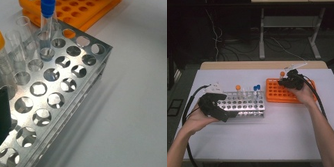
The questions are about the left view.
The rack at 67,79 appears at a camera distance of 7.6 inches.
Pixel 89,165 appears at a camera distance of 8.5 inches.
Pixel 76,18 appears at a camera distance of 11.5 inches.
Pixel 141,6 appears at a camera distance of 16.5 inches.
